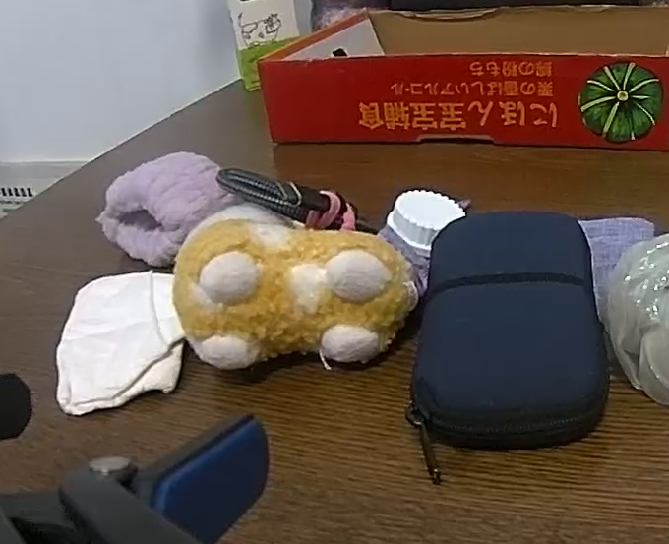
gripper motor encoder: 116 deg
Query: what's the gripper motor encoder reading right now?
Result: 116 deg
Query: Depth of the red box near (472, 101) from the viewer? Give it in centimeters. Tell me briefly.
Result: Maybe 50.6 centimeters.
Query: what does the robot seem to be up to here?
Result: It looks like it's getting ready to pick up or sort assorted items on a table.
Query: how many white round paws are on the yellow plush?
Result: four
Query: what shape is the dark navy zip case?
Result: rounded rectangle
